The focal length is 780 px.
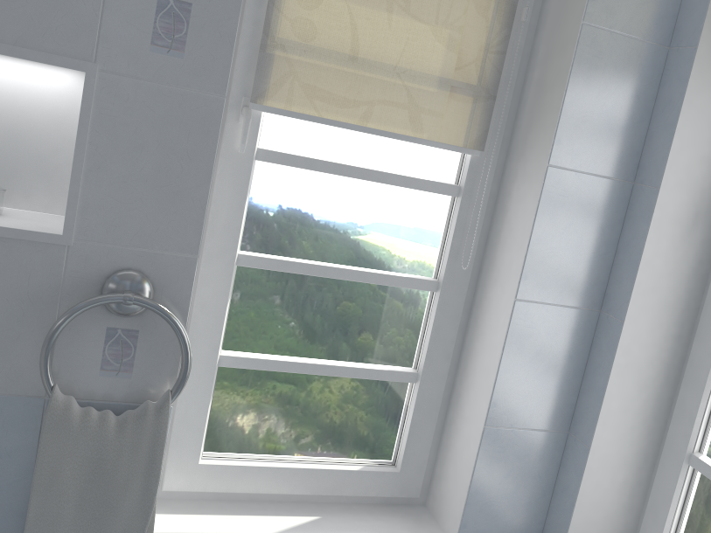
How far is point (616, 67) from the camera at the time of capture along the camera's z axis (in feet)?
5.91

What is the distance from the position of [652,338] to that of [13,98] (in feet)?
5.12

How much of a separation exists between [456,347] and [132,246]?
0.92 metres

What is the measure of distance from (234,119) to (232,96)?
2.0 inches

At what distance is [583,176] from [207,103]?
2.95 feet

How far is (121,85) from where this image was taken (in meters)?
1.51

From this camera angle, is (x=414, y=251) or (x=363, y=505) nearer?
(x=414, y=251)

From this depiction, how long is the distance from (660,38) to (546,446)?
3.48 ft

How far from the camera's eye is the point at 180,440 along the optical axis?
1914 millimetres

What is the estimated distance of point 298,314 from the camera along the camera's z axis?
6.37 ft

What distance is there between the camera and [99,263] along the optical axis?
1.58m

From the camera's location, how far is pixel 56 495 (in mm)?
1595

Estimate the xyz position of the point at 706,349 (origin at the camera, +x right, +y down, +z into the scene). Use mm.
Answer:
(853, 203, 1852)

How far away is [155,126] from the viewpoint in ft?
5.06

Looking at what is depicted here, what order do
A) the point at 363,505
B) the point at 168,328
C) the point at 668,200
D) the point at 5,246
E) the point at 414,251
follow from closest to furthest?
1. the point at 5,246
2. the point at 168,328
3. the point at 668,200
4. the point at 414,251
5. the point at 363,505

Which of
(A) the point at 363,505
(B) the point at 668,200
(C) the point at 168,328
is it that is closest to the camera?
(C) the point at 168,328

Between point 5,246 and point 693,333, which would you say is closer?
point 5,246

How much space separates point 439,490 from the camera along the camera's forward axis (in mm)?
2115

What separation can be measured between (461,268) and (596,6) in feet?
2.35

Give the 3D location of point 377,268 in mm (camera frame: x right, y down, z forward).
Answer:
(56, 5, 1972)

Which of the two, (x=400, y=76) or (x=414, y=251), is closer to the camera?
(x=400, y=76)

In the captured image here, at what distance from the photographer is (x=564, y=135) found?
1805mm

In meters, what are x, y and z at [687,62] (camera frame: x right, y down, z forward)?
(0.77, -0.47, 1.76)
